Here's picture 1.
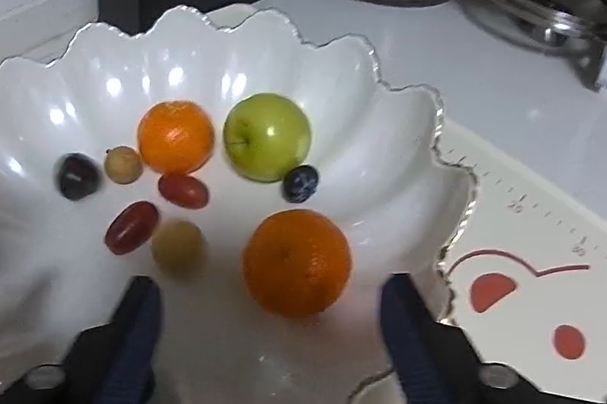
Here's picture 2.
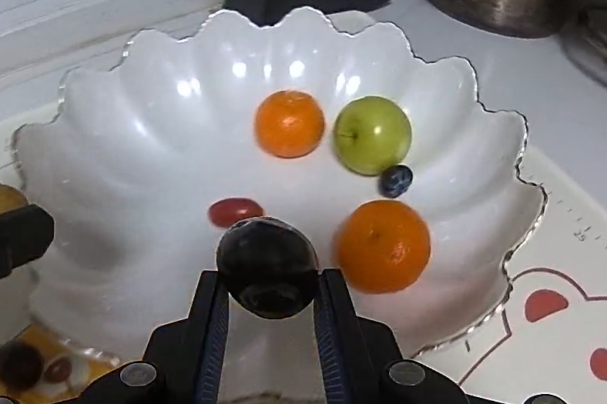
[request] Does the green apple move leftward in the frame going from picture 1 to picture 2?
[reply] no
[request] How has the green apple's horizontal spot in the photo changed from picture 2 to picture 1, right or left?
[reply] left
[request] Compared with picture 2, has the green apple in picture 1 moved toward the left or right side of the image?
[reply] left
